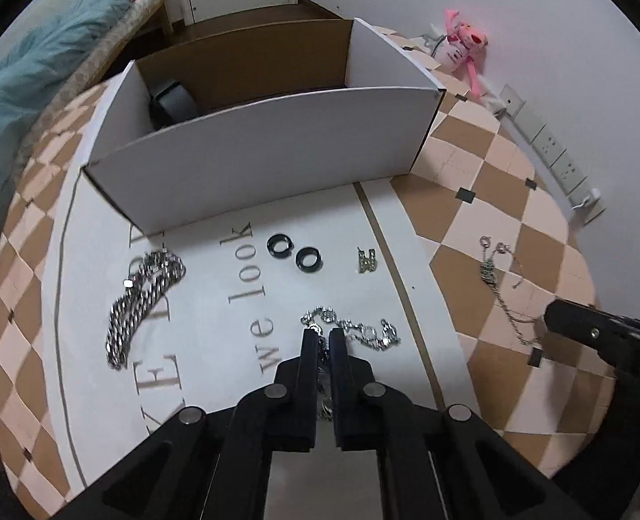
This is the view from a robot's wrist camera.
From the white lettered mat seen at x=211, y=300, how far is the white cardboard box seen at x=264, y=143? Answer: Around 3.3 inches
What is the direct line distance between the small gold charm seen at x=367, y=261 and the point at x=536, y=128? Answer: Around 30.0 inches
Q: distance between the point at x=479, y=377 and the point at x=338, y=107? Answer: Around 6.1 inches
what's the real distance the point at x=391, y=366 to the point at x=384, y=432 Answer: Around 2.6 inches
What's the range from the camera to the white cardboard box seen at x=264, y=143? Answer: Around 4.6 inches
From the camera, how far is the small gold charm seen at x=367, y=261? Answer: Around 5.8 inches
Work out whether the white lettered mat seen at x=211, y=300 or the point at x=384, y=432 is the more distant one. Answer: The white lettered mat seen at x=211, y=300
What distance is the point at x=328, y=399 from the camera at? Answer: Around 4.7 inches
